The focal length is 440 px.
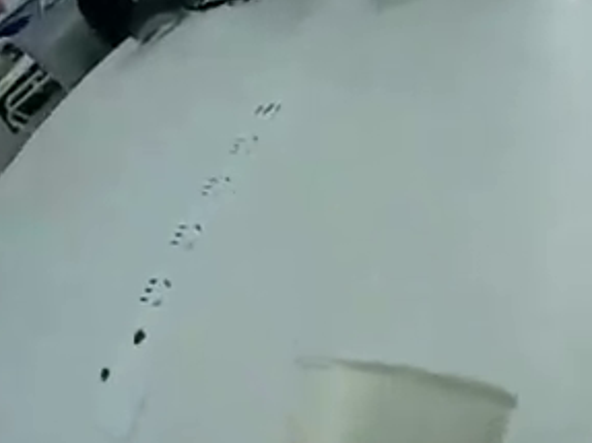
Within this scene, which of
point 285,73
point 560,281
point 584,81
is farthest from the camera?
point 285,73

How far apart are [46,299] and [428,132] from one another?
331mm

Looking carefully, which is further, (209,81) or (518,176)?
(209,81)

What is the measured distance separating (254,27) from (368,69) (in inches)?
9.87

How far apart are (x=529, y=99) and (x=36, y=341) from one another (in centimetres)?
41.0

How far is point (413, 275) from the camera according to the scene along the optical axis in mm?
202

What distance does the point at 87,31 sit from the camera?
151.2 cm

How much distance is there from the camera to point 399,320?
0.189 meters

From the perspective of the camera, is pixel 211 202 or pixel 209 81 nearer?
pixel 211 202

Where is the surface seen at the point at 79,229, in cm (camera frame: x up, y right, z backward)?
(-0.1, -20.6, -37.5)

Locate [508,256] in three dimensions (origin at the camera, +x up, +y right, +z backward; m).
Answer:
(-0.015, 0.099, -0.187)

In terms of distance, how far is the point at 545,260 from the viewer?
0.581 feet

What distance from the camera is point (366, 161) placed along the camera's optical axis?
268 millimetres

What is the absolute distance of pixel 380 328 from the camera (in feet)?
0.626

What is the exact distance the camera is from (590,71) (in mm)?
252

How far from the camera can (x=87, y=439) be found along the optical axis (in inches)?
8.72

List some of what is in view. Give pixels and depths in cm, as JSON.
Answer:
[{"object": "glossy white round table", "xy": [419, 198], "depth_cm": 23.1}]

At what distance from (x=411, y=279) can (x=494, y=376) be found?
2.46 inches
